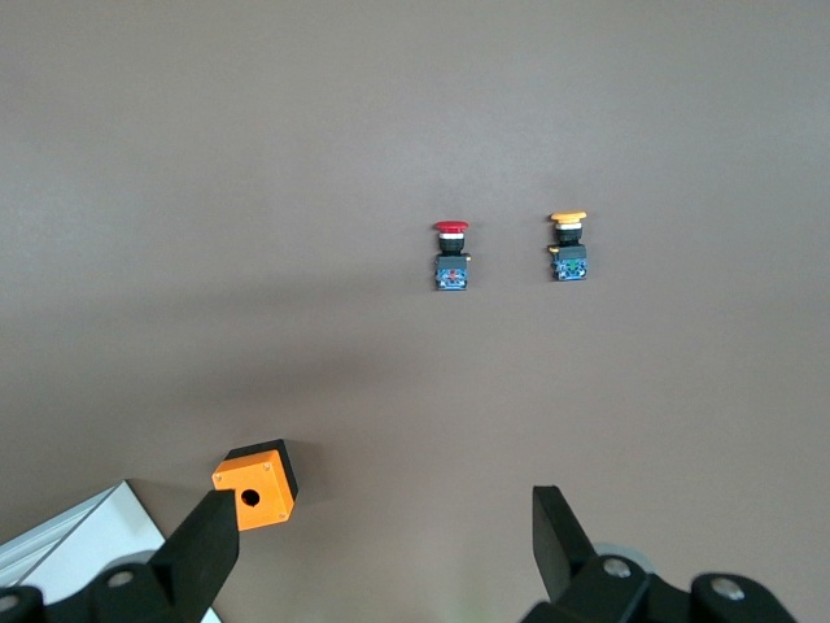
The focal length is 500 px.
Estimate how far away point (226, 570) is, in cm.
14.1
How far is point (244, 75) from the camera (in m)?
0.549
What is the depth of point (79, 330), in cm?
59.9
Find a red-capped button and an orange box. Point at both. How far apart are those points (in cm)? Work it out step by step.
Red-capped button: pixel (445, 226), depth: about 56.3 cm
Orange box: pixel (257, 473), depth: about 57.3 cm
Gap across the image: about 35.3 cm
Depth gap = 57.3 - 56.3 = 1.0 cm
Straight-line distance = sqrt(gap across the image^2 + depth gap^2) = sqrt(35.3^2 + 1.0^2) = 35.3 cm
